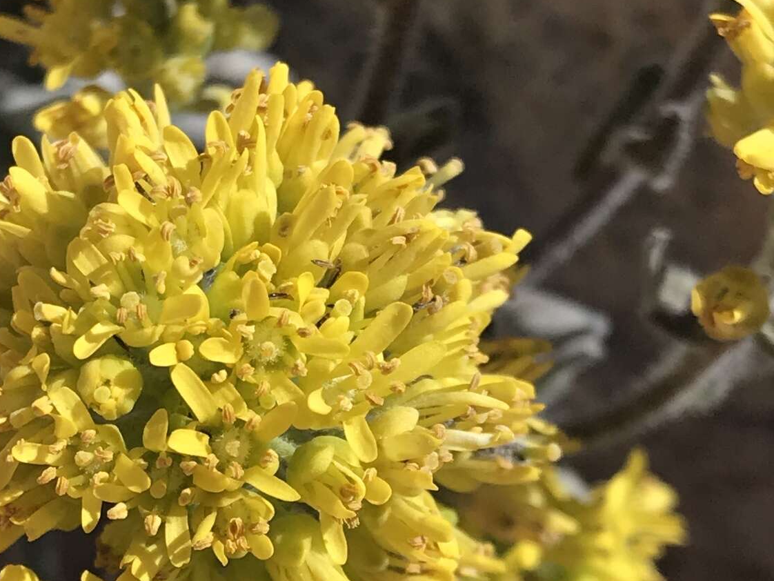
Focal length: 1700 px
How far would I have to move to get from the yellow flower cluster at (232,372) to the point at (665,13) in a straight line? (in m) My estimate is 0.077 m.
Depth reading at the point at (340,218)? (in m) 0.106 m, roughly.
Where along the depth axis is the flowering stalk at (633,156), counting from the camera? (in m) Estimated at 0.132 m.
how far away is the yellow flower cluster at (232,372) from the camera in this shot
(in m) 0.104 m or so.
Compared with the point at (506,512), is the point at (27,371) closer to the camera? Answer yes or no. yes
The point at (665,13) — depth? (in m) Close to 0.160 m.
